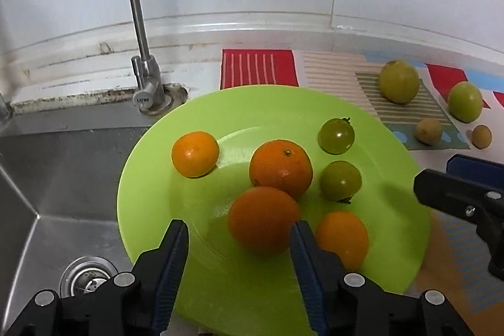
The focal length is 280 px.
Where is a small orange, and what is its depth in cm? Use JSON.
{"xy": [195, 153], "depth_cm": 18.6}
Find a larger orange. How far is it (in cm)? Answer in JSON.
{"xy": [280, 169], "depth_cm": 16.8}
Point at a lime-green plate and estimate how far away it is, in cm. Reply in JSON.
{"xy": [388, 257], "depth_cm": 14.4}
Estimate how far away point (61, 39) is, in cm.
32.5
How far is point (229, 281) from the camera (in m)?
0.140
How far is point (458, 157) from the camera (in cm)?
13.1
